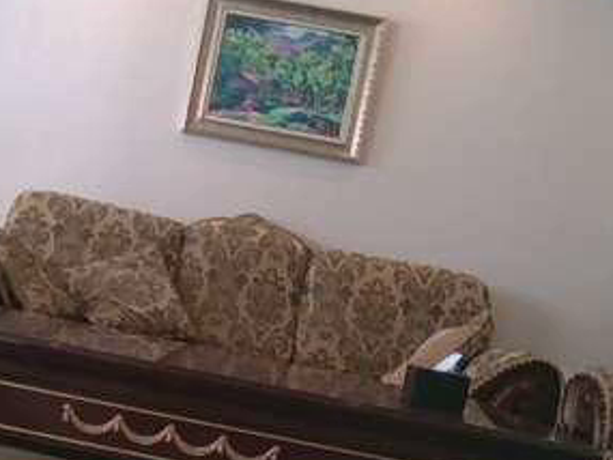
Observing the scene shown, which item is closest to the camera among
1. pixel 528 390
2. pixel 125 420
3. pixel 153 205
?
pixel 125 420

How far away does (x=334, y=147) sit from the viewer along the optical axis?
12.713 feet

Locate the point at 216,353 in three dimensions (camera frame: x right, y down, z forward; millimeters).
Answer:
(-234, 319, 2153)

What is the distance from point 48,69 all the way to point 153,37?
502 mm

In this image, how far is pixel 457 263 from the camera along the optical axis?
388.2 cm

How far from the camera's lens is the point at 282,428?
5.598 feet

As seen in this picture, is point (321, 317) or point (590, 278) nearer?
point (321, 317)

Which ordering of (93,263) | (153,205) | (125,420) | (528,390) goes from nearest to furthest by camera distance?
1. (125,420)
2. (528,390)
3. (93,263)
4. (153,205)

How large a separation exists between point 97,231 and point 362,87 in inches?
52.78

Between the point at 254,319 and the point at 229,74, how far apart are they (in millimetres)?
1147

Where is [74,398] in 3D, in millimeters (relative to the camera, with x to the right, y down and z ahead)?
(-480, 348, 1680)

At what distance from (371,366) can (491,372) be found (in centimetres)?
58.8

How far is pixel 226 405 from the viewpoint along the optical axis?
1699mm

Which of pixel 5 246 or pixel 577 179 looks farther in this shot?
pixel 577 179

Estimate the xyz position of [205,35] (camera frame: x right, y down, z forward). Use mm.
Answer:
(-464, -867, 3873)

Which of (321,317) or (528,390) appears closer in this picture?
(528,390)

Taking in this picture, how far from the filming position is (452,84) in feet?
12.96

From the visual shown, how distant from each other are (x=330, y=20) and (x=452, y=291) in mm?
1328

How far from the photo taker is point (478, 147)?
154.84 inches

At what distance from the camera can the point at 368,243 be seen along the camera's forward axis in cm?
386.2

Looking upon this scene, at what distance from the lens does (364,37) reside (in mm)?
3926

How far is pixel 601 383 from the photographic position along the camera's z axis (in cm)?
265.2

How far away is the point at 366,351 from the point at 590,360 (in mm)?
1033
